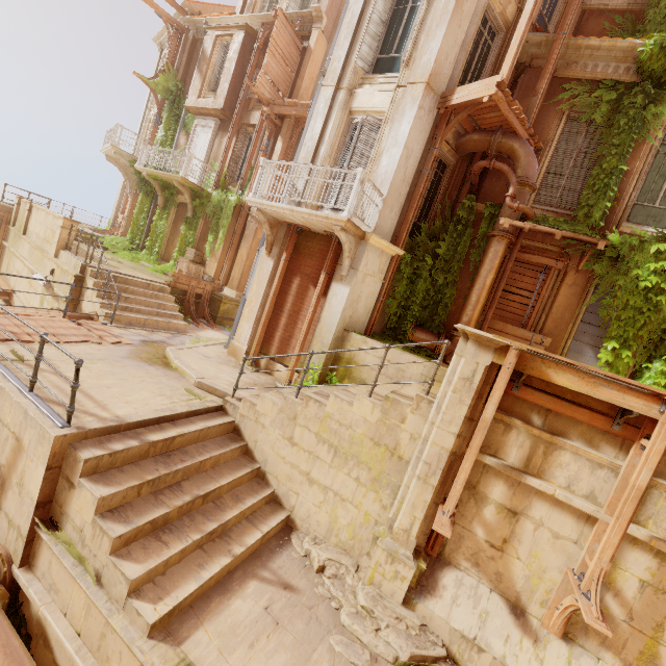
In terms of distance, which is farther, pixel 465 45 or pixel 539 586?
pixel 465 45

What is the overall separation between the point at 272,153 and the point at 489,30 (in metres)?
9.41

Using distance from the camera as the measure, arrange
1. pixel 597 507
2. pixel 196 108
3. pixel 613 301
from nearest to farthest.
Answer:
pixel 597 507, pixel 613 301, pixel 196 108

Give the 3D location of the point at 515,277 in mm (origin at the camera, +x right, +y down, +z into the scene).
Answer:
(5232, -1595, 9539)

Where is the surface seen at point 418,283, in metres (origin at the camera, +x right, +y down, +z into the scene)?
(2.44, -1.40, 9.45)

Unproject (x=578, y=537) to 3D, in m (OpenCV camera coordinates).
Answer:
(3.34, 2.79, 4.54)

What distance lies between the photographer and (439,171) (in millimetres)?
9977

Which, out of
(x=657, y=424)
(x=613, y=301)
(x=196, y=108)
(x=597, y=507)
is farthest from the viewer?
(x=196, y=108)

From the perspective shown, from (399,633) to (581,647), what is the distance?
241cm

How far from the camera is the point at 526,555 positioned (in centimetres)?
479

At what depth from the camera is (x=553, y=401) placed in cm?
472

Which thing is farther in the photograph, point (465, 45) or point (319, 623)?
point (465, 45)

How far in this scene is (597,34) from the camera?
1084 centimetres

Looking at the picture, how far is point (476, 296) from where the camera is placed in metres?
8.88

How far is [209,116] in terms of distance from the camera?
1719 cm

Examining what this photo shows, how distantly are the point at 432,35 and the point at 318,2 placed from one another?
1026 cm

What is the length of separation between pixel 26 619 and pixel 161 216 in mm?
17368

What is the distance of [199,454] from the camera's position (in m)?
5.89

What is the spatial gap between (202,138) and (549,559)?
68.2ft

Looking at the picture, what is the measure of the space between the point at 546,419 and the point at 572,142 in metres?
8.70

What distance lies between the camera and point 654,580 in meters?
4.19

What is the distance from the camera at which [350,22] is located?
9.38 metres

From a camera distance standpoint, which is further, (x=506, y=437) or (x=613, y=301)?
(x=613, y=301)
